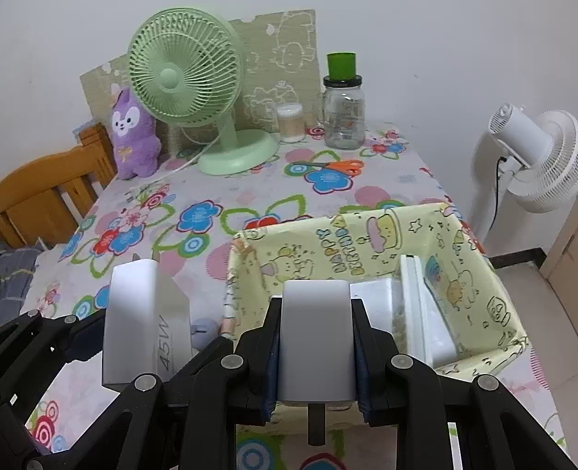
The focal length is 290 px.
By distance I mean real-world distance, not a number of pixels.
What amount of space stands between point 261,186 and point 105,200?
378 millimetres

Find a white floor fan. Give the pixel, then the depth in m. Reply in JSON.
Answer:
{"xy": [539, 154], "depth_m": 0.444}

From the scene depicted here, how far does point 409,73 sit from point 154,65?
0.533 meters

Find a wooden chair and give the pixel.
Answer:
(40, 195)

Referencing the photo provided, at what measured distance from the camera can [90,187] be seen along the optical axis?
2.322 feet

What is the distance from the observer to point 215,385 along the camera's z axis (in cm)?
6.9

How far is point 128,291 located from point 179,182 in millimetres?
470

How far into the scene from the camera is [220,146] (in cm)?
57.4

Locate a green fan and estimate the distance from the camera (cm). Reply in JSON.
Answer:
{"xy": [192, 80], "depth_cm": 36.4}

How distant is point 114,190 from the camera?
577 mm

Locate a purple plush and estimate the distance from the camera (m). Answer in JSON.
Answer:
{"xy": [132, 135], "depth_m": 0.535}

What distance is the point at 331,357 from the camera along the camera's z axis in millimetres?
87

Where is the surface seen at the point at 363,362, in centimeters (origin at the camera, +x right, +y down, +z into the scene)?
(2.2, 3.9, 7.8)

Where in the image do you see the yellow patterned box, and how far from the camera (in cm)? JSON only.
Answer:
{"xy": [364, 242], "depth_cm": 25.1}

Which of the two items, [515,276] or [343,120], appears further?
[515,276]

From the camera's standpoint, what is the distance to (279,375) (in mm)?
85

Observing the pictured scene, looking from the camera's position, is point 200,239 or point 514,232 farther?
point 514,232

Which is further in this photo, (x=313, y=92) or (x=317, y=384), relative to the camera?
(x=313, y=92)

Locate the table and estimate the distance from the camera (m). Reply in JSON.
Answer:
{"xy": [207, 214], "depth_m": 0.438}

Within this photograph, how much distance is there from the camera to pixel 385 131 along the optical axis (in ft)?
1.878

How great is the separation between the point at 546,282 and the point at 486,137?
88.9 centimetres

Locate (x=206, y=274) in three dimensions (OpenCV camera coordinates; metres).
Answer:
(-0.104, 0.049, 0.346)

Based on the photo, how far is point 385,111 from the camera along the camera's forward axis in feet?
2.004
